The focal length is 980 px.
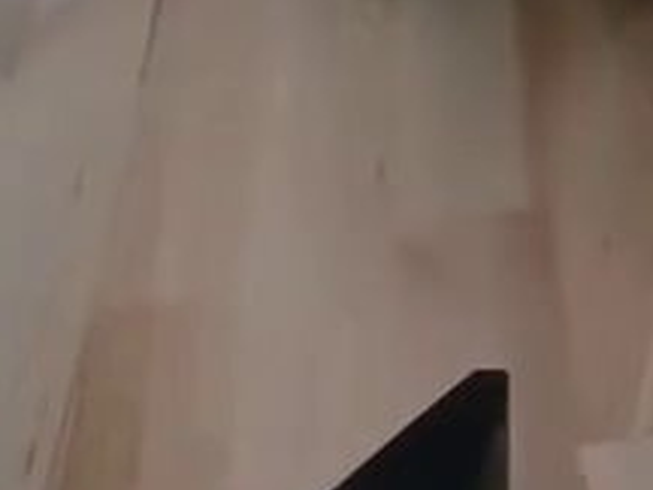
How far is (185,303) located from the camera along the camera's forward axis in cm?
30.9

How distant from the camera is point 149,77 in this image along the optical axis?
1.220 ft

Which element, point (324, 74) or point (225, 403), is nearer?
point (225, 403)

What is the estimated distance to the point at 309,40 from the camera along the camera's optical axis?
0.364m

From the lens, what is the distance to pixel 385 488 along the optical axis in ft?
0.248

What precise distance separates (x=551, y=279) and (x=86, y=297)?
0.465ft

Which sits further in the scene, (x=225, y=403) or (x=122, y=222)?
(x=122, y=222)

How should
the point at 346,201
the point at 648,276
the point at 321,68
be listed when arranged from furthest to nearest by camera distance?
the point at 321,68 > the point at 346,201 > the point at 648,276

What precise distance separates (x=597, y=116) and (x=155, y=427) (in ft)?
0.543

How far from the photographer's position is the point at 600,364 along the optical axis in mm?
261

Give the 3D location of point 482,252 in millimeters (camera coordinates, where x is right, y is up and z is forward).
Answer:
(47, -2, 292)

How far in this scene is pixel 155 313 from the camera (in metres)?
0.309

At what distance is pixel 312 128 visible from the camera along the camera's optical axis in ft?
1.109

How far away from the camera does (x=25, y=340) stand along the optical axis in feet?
1.034

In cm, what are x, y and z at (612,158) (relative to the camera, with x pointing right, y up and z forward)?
(9.1, 2.8, 30.1)

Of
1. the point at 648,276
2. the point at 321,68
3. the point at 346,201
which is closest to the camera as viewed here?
the point at 648,276

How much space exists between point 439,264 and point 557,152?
55mm

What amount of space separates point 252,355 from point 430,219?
0.221ft

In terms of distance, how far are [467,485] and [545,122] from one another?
0.255 metres

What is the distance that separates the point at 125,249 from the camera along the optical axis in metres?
0.327

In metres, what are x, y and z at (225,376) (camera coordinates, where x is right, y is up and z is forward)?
(-0.027, -0.037, 0.290)

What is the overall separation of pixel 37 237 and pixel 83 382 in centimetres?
6.0

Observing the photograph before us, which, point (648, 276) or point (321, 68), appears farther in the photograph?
point (321, 68)
